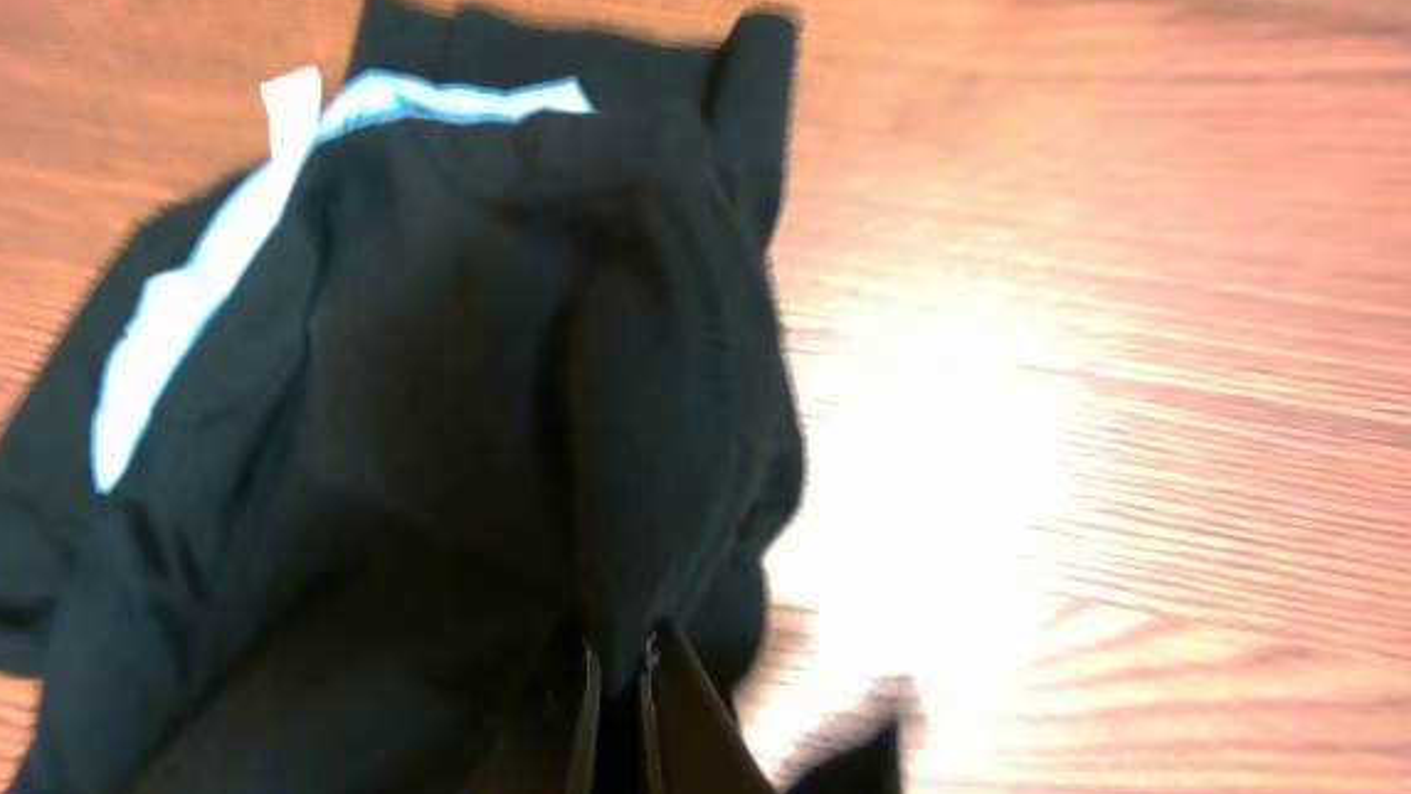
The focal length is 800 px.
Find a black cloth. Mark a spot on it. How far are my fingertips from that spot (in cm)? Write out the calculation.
Where the fingertips would meet: at (615, 651), depth ~ 9.5 cm
Black cloth: at (464, 464), depth ~ 30.6 cm
Forward = object depth - fingertip depth = 30.6 - 9.5 = 21.1 cm
Right of the fingertips ~ -6.0 cm
Down from the fingertips ~ 0.3 cm
Straight-line distance = sqrt(forward**2 + right**2 + down**2) = sqrt(21.1**2 + (-6.0)**2 + 0.3**2) = 21.9 cm
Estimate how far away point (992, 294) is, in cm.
33.0
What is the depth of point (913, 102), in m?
0.342
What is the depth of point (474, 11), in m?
0.353
